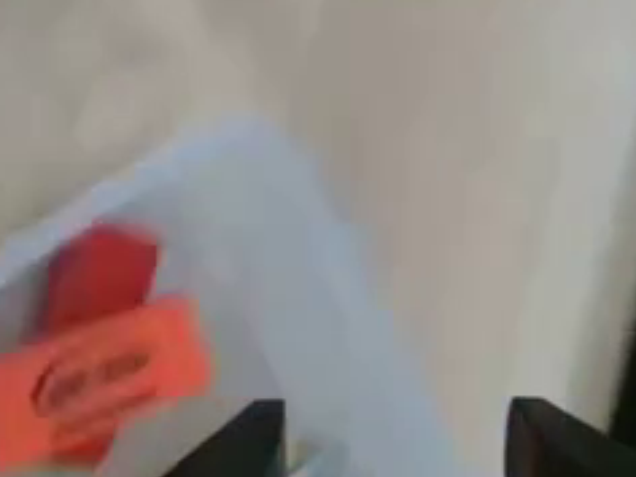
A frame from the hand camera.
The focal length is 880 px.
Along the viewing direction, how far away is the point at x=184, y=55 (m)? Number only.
0.201

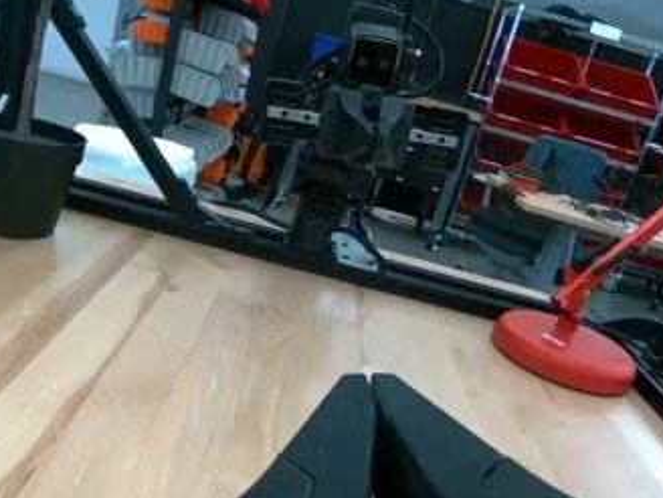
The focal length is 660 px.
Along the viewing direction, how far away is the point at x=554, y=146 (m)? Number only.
3.343

